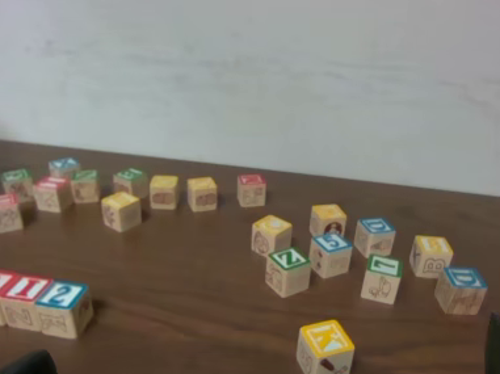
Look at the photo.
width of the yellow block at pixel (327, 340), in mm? Around 28 millimeters
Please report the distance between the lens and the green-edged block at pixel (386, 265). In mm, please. Around 381 millimeters
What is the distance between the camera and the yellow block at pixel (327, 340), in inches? Around 11.7 inches
